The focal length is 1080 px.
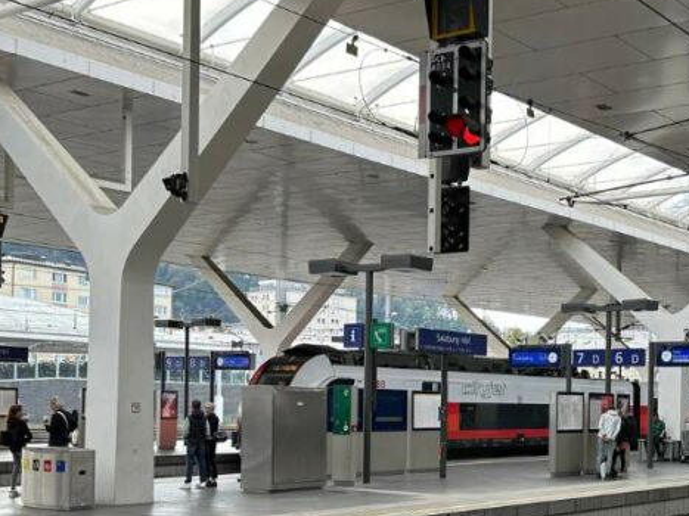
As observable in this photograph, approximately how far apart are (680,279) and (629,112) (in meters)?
21.4

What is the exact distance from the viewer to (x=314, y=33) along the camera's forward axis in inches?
521

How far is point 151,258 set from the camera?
14.7m

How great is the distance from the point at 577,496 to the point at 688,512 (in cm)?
333

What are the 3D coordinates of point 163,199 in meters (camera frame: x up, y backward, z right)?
(0.69, -13.86, -2.20)

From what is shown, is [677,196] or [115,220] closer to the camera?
[115,220]

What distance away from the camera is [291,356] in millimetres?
23957

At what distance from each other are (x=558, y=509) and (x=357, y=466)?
18.1 feet

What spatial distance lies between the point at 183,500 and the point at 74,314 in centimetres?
3403

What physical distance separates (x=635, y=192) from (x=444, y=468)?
34.5 ft

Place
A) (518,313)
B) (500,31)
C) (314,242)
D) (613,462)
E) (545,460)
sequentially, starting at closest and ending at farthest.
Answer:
(500,31), (613,462), (545,460), (314,242), (518,313)

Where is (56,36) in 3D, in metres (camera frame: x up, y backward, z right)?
(3.14, -16.71, -4.08)

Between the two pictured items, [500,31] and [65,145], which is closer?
[500,31]

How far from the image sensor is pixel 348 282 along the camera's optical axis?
42513 mm

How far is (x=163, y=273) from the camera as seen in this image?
61164mm

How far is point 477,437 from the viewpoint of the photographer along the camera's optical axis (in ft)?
89.9

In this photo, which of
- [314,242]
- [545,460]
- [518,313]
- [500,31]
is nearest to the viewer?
[500,31]

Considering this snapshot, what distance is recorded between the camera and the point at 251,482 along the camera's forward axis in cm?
1649

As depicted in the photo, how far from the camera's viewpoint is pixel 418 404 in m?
21.6

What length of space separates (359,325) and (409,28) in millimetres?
7148

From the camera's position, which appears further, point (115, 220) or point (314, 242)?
point (314, 242)

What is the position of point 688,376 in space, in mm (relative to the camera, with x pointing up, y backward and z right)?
(-3557, -31696, 10421)

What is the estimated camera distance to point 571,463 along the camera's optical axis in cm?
2117
